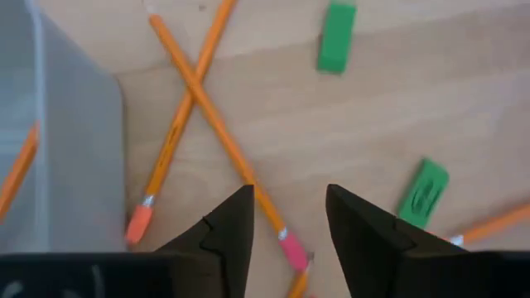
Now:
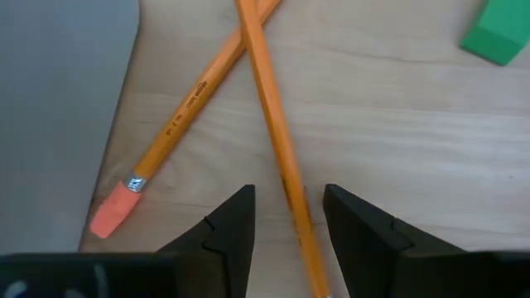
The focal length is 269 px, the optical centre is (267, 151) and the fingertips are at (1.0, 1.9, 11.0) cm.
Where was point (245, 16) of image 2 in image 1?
[189, 80]
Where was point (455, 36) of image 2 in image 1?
[313, 64]
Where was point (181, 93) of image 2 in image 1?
[163, 136]
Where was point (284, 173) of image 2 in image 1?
[240, 169]
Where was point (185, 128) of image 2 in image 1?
[171, 158]
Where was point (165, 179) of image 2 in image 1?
[166, 194]
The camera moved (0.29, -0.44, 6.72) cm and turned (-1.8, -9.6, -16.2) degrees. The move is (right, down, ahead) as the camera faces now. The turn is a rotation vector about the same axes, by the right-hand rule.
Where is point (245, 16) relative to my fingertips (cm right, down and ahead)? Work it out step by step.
Match in image 1: (189, 80)
Lens distortion: small
Corrected for the turn = (189, 80) rotated by (1.8, 9.6, 16.2) degrees = (258, 61)
Shift in y = 61 - 16 = 45 px
Pixels from centre = 61 - 151 = -90 px
Depth = (focal length * move down - pixels from centre * move ahead) / shift = (269 * (-0.44) - (-90) * 6.72) / 45 = (-118.36 - (-604.8)) / 45 = 486.44 / 45 = 10.8 cm
Right of the camera = (x - centre x) * depth / focal length = (245 - 267) * 10.8 / 269 = -0.9 cm
Down from the camera = (y - centre y) * depth / focal length = (16 - 151) * 10.8 / 269 = -5.4 cm
From the fingertips = (right, down, depth) - fingertips = (-0.9, -5.4, 10.8) - (1.0, 1.9, 11.0) = (-1.9, -7.3, -0.2) cm
Between the fingers? no
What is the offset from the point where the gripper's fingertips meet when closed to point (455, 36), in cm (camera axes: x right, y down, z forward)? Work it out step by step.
Match in image 1: (313, 64)
Lens distortion: small
Corrected for the turn = (313, 64) rotated by (1.8, 9.6, 16.2) degrees = (387, 74)
Shift in x = 387 - 455 = -68 px
Pixels from centre = 387 - 267 = 120 px
Depth = (focal length * move right - pixels from centre * move ahead) / shift = (269 * 0.29 - 120 * 6.72) / (-68) = (78.01 - 806.4) / (-68) = -728.39 / (-68) = 10.7 cm
Right of the camera = (x - centre x) * depth / focal length = (455 - 267) * 10.7 / 269 = 7.5 cm
Down from the camera = (y - centre y) * depth / focal length = (36 - 151) * 10.7 / 269 = -4.6 cm
From the fingertips = (right, down, depth) - fingertips = (7.5, -4.6, 10.7) - (1.0, 1.9, 11.0) = (6.5, -6.5, -0.3) cm
Between the fingers? no
